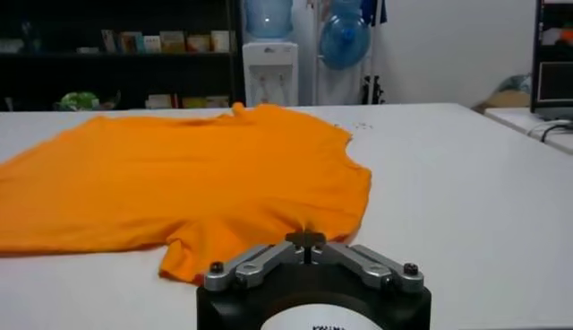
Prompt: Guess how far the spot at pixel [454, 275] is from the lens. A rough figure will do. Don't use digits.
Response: two hundred forty-four millimetres

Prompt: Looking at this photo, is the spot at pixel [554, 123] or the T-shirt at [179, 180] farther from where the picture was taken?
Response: the spot at pixel [554, 123]

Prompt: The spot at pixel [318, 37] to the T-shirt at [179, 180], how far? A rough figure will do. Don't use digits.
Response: one thousand four hundred fifty-six millimetres

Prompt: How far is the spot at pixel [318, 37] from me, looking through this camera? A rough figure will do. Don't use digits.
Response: one thousand six hundred fourteen millimetres

